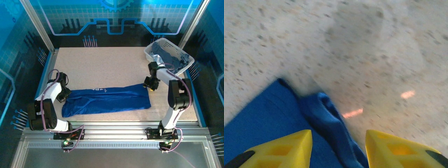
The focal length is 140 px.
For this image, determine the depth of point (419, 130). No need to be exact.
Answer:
104 millimeters
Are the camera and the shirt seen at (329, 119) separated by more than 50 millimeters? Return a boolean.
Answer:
true
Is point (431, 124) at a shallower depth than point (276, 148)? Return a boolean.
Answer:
false
